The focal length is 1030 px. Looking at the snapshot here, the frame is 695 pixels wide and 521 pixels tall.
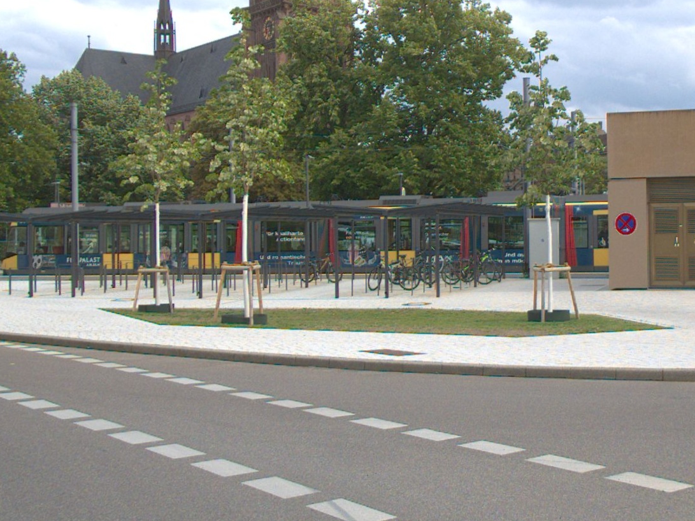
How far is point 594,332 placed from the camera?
16.4m

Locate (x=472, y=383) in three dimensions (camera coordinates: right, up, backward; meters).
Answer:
(1.32, -1.24, -10.90)

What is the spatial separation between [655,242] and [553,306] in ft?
15.5

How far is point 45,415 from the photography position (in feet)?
30.0

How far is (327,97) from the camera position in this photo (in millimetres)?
79096

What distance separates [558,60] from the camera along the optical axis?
814 inches

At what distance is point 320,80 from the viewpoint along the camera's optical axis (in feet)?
253

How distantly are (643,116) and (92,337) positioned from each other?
16576 millimetres

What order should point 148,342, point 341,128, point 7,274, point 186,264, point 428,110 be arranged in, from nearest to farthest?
point 148,342, point 186,264, point 7,274, point 428,110, point 341,128

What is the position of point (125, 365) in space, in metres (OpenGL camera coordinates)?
(-2.67, -1.21, -12.86)

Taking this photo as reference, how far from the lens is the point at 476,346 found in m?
14.0

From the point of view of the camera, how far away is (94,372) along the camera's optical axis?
12219 millimetres

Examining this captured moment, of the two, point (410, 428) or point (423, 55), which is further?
point (423, 55)

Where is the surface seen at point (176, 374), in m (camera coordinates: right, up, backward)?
(-1.90, -1.22, -11.87)

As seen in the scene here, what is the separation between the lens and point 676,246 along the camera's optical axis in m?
26.9

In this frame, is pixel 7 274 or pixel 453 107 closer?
pixel 7 274

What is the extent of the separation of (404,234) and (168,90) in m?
17.9

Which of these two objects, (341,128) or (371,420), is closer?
(371,420)

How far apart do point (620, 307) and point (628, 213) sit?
15.1ft

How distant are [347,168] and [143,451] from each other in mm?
67529

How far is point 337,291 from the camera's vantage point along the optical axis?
32.6 metres

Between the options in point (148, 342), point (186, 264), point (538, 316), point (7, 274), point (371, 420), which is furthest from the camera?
point (7, 274)

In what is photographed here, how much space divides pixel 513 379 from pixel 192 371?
12.4ft
